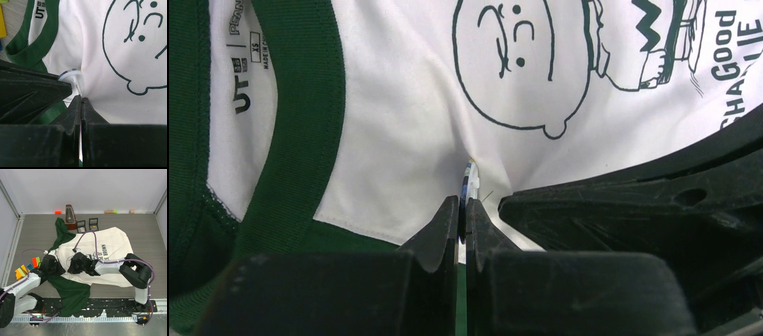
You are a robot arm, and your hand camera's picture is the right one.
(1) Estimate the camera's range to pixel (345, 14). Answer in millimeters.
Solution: Approx. 120 mm.
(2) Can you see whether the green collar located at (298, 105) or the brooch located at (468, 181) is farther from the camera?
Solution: The brooch.
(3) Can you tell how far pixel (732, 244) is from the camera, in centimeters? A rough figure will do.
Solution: Approx. 10 cm.
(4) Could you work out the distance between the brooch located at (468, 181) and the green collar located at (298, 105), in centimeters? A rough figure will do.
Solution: Approx. 8 cm.
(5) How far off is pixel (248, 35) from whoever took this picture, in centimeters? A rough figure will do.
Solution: Approx. 11 cm.
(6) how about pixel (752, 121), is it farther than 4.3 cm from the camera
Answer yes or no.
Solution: Yes.
